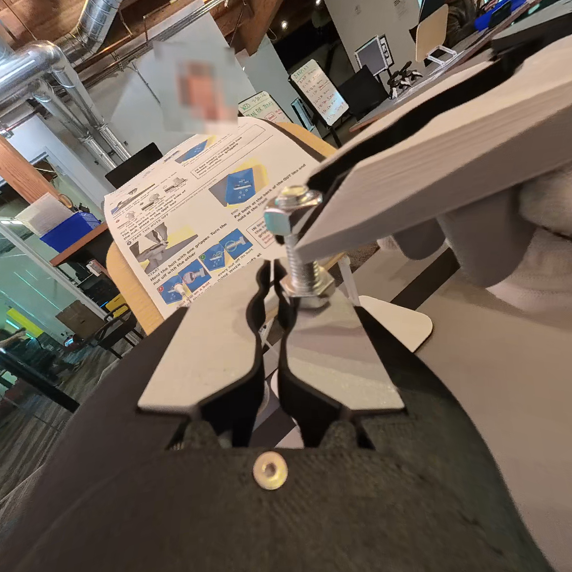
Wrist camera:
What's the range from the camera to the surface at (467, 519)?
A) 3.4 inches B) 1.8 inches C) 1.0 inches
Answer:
B
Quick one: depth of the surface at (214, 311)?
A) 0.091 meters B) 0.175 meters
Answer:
A
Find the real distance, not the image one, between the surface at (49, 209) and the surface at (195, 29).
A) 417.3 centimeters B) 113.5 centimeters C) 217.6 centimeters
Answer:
A
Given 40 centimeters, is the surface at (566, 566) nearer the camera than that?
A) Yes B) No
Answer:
A
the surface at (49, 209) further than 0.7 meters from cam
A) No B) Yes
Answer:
B
